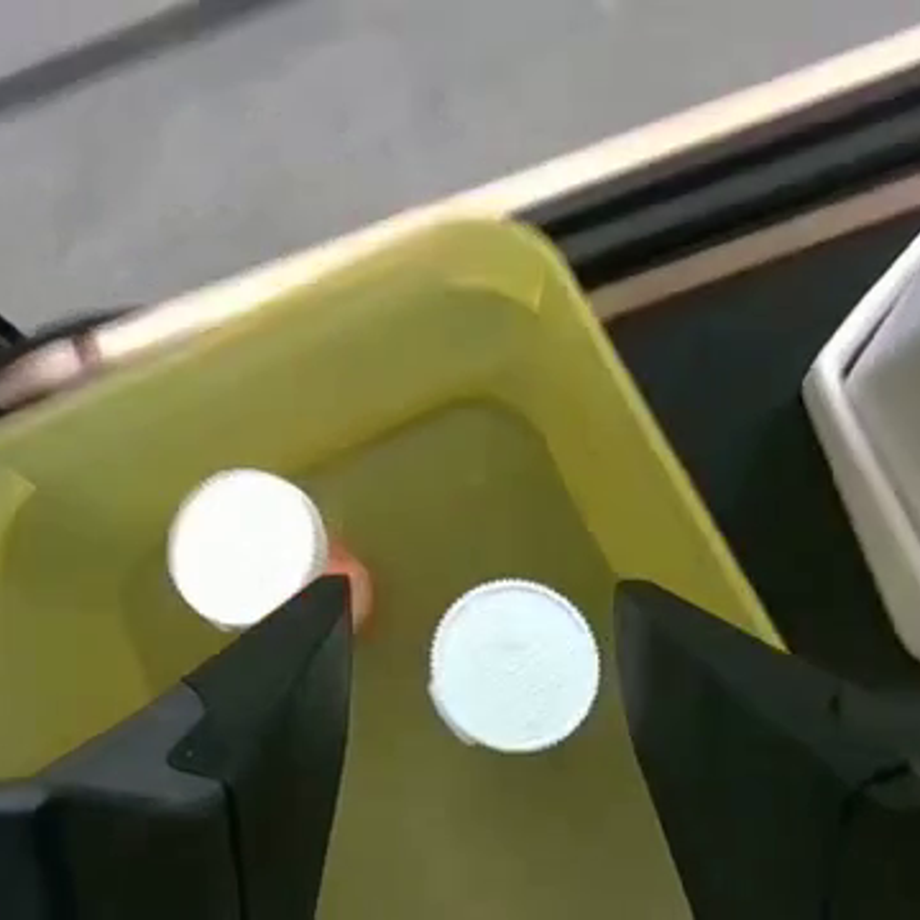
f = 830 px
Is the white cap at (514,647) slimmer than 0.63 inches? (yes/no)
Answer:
No
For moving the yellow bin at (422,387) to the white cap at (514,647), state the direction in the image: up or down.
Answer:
Down
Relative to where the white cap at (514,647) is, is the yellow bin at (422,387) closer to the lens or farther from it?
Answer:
Farther
